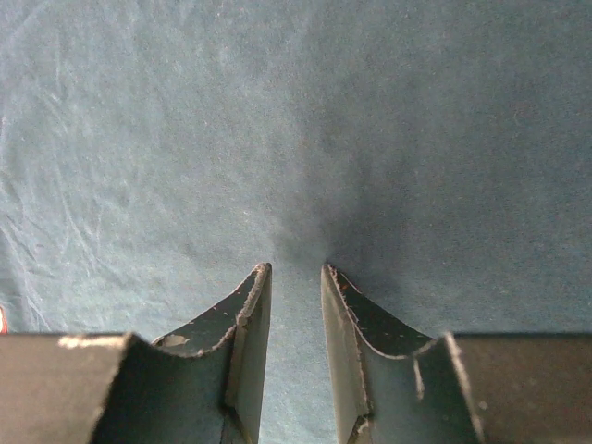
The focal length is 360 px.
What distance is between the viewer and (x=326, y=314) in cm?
13.9

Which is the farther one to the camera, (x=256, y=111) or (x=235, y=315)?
(x=256, y=111)

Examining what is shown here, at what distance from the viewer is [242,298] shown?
0.347 feet

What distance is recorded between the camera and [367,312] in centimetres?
9.4

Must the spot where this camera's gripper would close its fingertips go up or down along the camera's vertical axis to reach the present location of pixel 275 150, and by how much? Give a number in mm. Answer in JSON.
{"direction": "up", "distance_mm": 49}

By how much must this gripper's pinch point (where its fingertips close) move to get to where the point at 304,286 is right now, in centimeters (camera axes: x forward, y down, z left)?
(1.0, 0.7, -0.4)

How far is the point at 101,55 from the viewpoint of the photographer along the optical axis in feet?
0.56

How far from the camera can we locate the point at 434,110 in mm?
110

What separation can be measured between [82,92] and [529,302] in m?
0.22

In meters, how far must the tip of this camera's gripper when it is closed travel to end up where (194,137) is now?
0.07

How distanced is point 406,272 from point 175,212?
0.12m

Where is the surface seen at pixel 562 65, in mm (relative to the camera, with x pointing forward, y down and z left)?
(92, -41, -67)

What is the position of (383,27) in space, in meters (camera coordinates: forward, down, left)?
(0.108, -0.060, -0.025)

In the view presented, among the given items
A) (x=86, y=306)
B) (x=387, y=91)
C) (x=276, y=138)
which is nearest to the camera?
(x=387, y=91)

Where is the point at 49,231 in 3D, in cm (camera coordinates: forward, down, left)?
(25.7, 0.4, 18.0)

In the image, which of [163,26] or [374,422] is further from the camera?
[163,26]

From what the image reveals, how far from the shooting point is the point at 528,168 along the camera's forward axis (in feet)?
0.34

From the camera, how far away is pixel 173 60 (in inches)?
5.93

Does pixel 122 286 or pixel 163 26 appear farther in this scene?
pixel 122 286

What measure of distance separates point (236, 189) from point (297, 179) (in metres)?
0.03

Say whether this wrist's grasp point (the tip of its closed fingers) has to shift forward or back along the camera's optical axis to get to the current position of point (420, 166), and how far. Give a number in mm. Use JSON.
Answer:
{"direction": "back", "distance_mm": 31}

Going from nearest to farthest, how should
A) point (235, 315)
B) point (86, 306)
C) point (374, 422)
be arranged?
point (374, 422), point (235, 315), point (86, 306)

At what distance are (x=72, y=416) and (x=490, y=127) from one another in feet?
0.37

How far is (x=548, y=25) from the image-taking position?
90 mm

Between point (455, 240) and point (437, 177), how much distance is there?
0.073 ft

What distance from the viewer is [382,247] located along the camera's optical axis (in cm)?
13.5

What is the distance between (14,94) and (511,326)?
286mm
